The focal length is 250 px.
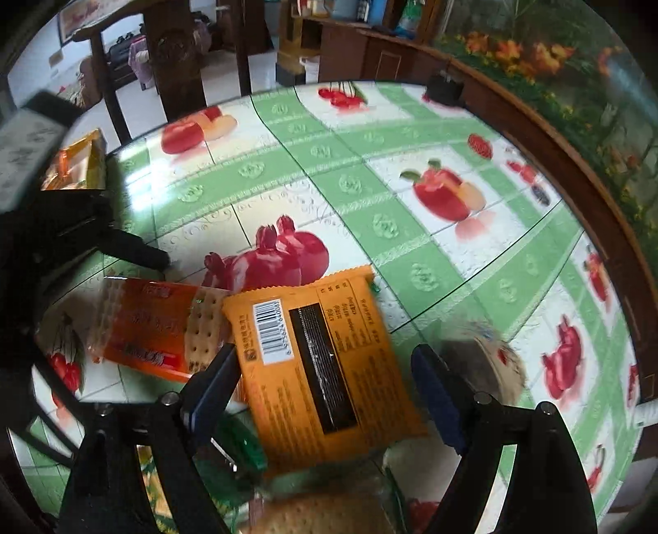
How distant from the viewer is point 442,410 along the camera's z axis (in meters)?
0.074

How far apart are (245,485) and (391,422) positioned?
8.9cm

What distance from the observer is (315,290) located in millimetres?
120

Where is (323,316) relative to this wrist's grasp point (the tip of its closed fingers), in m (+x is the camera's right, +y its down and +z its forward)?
(-0.002, -0.019, -0.015)

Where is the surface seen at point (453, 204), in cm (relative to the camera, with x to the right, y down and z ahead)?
(11.8, -6.8, 20.8)

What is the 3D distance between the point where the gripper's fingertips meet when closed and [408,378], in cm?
5.6

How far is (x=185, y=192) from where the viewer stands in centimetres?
18.7

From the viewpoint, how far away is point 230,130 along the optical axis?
9.09 inches

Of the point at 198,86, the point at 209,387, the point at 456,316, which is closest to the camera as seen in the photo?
the point at 209,387

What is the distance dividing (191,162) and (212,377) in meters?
0.213

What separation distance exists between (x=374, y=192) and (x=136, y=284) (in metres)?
0.193

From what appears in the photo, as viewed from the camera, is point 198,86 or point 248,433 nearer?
point 248,433

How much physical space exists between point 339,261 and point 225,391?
0.111 meters

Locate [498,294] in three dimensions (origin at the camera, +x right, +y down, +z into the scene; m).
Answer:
(0.139, 0.014, 0.171)

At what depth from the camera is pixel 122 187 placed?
0.615 ft

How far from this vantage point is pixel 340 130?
0.792 feet

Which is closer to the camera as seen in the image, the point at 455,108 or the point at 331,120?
the point at 331,120

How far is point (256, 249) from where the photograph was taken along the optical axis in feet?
0.552

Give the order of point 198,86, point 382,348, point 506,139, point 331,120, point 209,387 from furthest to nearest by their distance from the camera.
1. point 198,86
2. point 506,139
3. point 331,120
4. point 382,348
5. point 209,387

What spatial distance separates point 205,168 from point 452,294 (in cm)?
23.6

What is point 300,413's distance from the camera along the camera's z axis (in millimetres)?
92

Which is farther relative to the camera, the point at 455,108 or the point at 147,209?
the point at 455,108

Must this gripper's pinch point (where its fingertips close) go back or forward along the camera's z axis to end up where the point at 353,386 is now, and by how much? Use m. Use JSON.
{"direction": "back", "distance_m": 0.030}

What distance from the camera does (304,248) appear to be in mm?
172

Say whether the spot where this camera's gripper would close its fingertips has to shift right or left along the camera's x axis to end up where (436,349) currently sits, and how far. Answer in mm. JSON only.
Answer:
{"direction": "right", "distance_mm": 70}

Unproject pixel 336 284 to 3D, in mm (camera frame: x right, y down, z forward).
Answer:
(5, 3, 122)

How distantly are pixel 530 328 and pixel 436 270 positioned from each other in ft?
0.346
